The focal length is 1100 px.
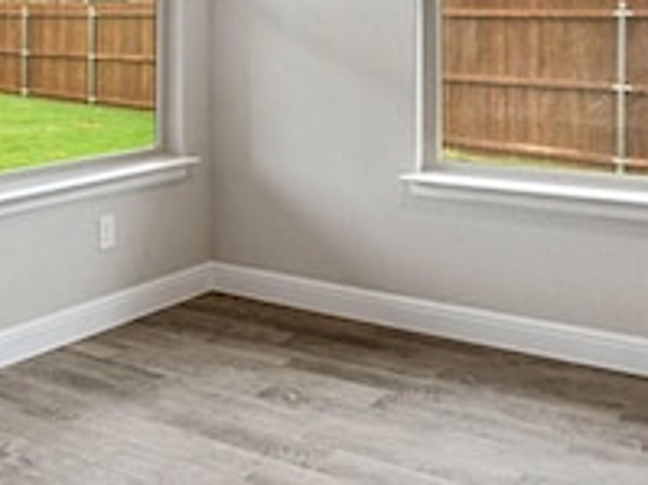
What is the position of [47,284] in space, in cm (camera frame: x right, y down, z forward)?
(-98, 15, 385)

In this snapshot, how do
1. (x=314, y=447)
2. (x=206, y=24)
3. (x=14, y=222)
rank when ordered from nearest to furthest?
(x=314, y=447), (x=14, y=222), (x=206, y=24)

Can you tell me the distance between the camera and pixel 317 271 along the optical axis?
4.44m

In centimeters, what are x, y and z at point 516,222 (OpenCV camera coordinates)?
(67, -8, 395)

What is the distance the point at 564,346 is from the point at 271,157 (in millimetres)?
1358

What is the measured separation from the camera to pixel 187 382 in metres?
3.59

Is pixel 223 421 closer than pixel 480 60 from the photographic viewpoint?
Yes

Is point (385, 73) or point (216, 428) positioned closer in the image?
point (216, 428)

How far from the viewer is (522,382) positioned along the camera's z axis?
3.68 m

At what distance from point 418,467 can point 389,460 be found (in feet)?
0.27

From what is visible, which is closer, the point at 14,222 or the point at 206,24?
the point at 14,222

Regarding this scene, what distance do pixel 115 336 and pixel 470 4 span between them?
1.78 m

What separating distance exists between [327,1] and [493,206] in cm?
101

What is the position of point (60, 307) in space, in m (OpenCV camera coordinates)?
(-0.95, 0.23, 3.92)

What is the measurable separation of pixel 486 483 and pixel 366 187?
1.58m

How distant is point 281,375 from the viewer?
3.67 metres

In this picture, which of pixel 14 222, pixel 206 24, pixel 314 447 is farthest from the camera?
pixel 206 24

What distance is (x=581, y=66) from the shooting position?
3.83 m

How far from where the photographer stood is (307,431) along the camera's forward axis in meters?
3.22

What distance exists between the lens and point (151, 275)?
14.3ft

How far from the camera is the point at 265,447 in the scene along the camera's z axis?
3.10m

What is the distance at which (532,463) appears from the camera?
3.04 m

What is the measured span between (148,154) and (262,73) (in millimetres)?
569
